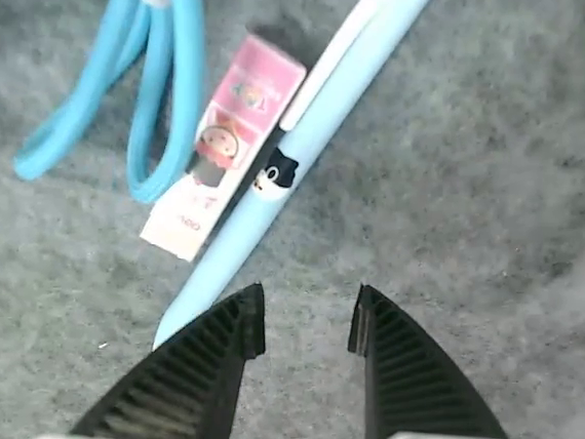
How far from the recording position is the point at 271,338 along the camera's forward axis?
153 millimetres

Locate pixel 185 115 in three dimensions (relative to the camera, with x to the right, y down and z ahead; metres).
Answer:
(-0.023, -0.023, 0.103)

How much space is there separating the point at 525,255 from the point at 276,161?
0.080m

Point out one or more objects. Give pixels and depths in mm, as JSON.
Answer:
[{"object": "light blue pen", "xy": [304, 145], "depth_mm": 118}, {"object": "pink eraser", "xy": [224, 145], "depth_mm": 113}]

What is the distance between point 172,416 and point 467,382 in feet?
0.188

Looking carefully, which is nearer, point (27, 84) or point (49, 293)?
point (27, 84)

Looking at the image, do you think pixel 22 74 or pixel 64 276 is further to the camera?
pixel 64 276

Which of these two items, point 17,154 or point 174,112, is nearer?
point 174,112

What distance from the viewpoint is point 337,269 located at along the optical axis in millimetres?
142

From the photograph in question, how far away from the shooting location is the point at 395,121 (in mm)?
125

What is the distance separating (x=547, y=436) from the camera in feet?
0.526

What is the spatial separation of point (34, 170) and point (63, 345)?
2.81 inches

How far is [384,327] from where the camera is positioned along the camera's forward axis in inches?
4.34

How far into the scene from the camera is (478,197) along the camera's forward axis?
0.131 metres

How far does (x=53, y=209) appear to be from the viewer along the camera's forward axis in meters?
0.137

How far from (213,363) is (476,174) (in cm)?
8.7

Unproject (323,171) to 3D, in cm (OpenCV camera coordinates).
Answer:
(0.9, -1.4, 13.1)

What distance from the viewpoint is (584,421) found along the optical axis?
15.8 cm
